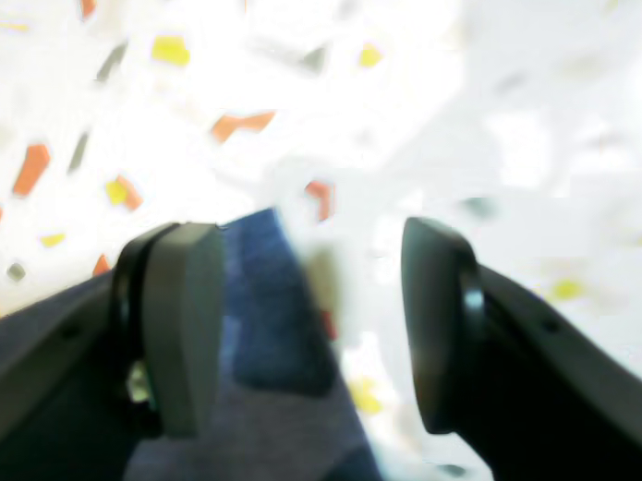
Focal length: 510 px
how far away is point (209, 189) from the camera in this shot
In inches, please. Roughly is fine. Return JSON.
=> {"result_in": 6}
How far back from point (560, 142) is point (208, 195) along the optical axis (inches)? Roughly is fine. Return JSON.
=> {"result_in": 1}
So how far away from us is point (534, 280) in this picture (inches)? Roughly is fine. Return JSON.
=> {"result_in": 5}
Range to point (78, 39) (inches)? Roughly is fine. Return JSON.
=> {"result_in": 6}
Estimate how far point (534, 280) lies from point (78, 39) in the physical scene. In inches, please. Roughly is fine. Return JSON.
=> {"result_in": 6}
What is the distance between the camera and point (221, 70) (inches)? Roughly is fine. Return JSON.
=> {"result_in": 6}
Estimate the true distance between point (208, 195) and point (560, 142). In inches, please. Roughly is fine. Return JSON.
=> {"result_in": 4}
